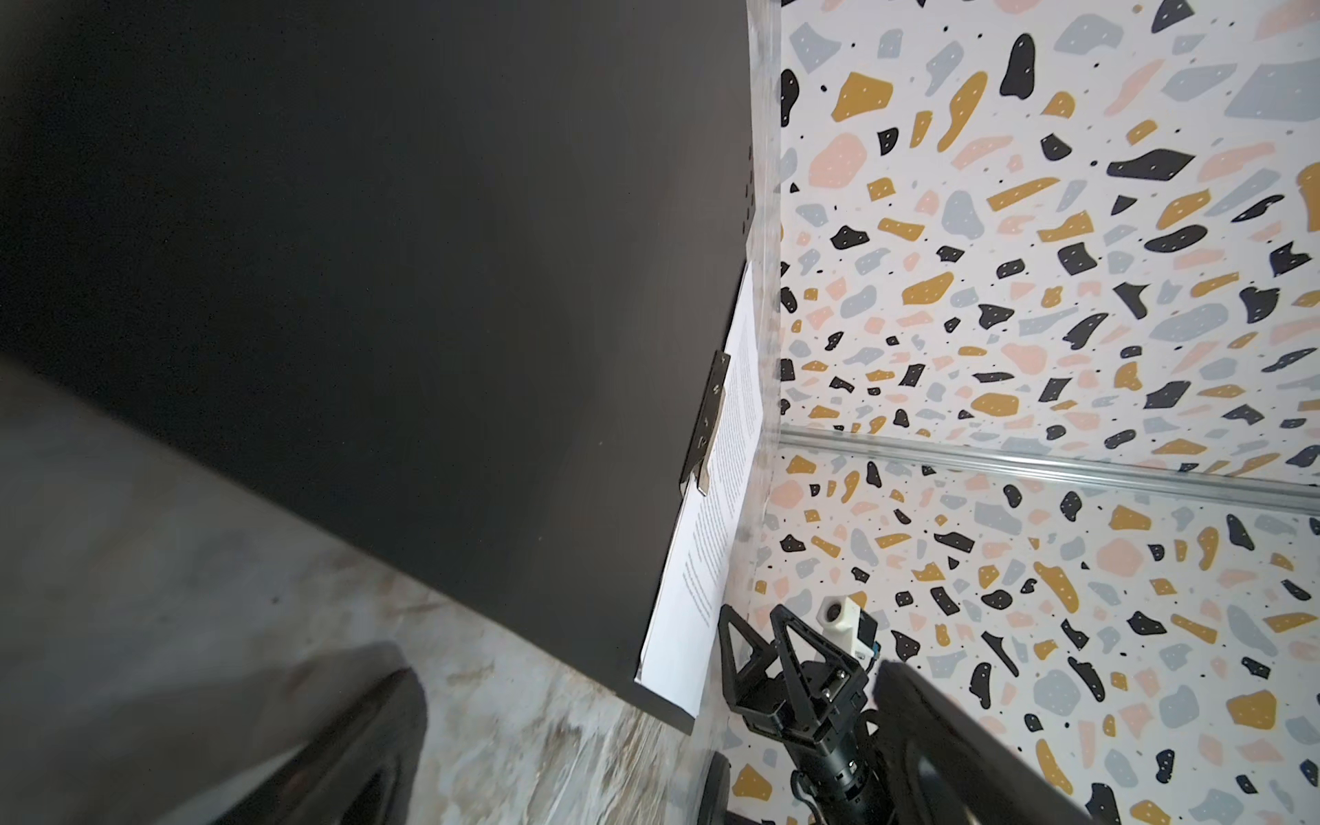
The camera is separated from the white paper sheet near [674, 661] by 304 millimetres.
